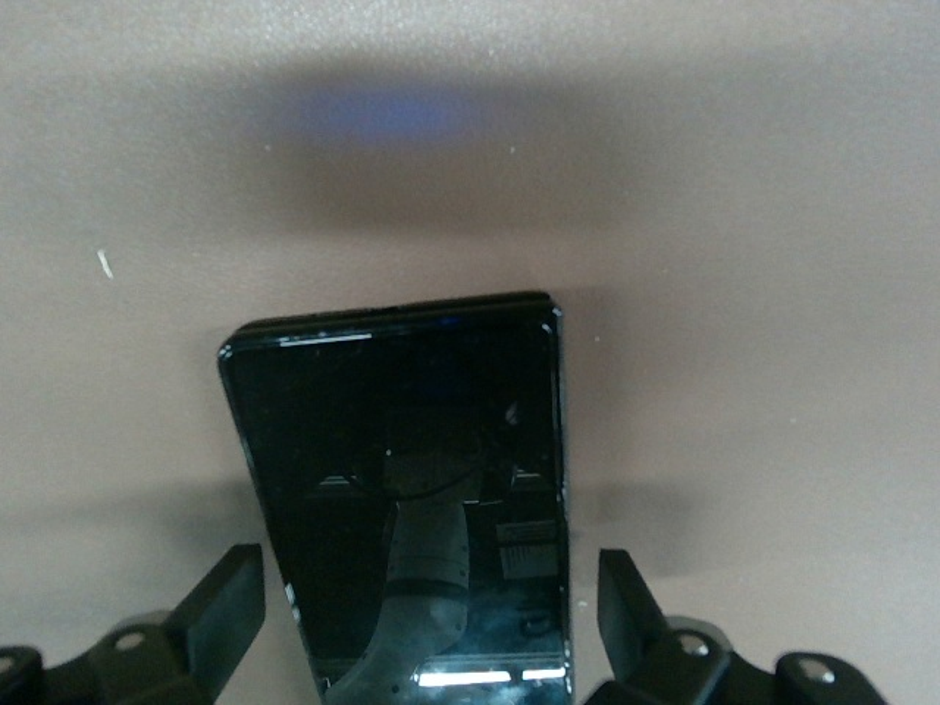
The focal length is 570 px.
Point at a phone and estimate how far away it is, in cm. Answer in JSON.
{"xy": [400, 429], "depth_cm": 12.5}
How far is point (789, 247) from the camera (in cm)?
12.2
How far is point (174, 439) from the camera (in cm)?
13.5
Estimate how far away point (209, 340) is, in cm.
12.5
